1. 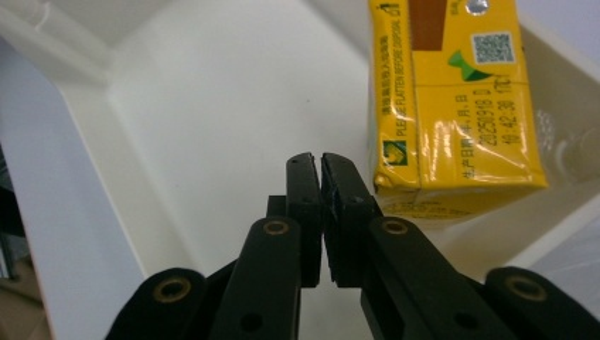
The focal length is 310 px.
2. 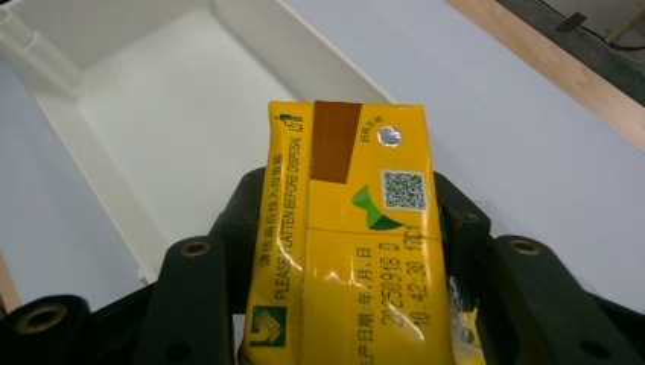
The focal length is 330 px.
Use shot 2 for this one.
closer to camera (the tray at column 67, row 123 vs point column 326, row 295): point column 326, row 295
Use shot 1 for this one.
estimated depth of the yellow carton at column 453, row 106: 94 mm
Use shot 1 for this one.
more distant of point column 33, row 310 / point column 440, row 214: point column 33, row 310
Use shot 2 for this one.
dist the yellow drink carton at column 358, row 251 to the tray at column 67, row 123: 328 mm
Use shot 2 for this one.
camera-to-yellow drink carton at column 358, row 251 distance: 74 mm
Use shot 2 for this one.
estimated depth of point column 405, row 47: 349 mm
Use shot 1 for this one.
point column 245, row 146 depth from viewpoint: 209 mm
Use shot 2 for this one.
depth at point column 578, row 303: 57 mm
